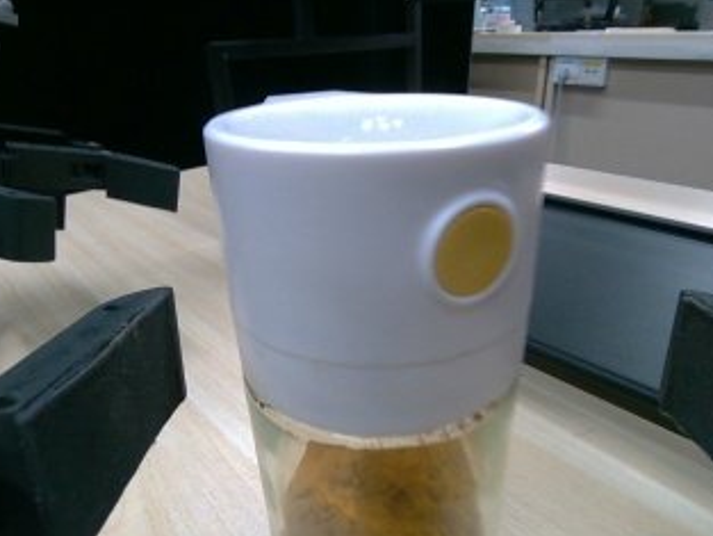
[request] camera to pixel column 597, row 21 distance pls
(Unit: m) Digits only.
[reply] 2.306
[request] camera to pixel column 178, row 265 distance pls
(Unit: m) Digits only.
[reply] 0.385
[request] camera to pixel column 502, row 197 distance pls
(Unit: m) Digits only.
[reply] 0.081
